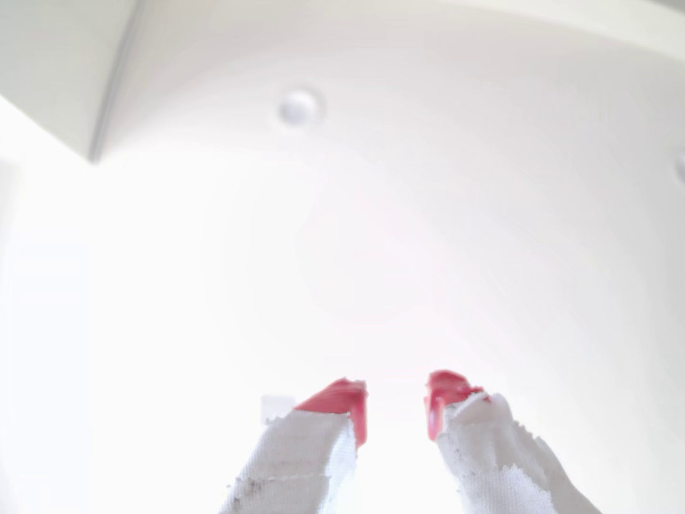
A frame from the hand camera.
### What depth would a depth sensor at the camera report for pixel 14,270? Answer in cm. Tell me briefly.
Somewhere near 41.4 cm.

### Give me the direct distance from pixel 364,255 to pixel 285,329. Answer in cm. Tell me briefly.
Somewhere around 7.4 cm.

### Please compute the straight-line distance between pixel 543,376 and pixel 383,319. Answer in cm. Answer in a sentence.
I'd say 12.4 cm.

